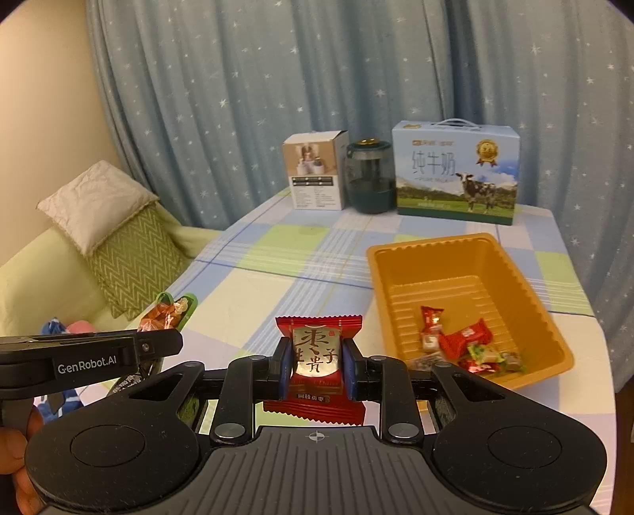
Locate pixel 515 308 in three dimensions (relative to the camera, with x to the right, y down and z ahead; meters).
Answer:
(0.274, 0.046, 0.340)

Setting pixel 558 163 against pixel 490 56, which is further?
pixel 558 163

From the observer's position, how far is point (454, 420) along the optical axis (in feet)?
0.190

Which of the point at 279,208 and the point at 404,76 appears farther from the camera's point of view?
the point at 279,208

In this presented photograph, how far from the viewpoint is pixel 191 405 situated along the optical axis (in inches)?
2.82

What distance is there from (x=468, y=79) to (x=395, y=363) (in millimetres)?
832

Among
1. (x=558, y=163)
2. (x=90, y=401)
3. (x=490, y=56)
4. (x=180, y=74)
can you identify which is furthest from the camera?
(x=180, y=74)

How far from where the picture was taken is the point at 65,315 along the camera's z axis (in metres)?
0.911

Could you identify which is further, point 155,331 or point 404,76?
point 404,76

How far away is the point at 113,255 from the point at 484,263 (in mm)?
1228

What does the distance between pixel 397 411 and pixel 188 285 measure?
0.588 meters

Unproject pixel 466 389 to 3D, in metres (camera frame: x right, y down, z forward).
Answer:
(0.045, 0.034, 0.076)

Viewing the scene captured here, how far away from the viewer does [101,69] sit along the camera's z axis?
3.034 ft

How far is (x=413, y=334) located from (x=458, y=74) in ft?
2.267

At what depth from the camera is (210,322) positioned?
48.1 cm

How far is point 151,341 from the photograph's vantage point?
0.156m

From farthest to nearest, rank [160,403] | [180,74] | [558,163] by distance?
[180,74], [558,163], [160,403]

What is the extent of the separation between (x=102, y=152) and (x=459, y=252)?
1.669 m

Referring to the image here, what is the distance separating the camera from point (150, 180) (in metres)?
1.311

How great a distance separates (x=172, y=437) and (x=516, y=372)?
385 mm

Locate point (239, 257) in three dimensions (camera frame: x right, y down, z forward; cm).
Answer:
(-16.4, -3.8, 63.3)

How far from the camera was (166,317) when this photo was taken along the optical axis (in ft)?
0.654

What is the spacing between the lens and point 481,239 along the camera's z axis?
16.72 inches
